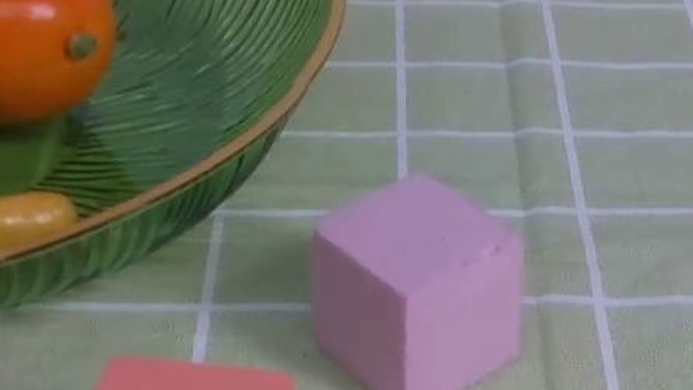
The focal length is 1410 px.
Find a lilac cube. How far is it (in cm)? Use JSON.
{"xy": [415, 260], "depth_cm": 30.7}
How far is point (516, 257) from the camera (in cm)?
31.8
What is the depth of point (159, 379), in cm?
27.4
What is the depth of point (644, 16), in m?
0.48
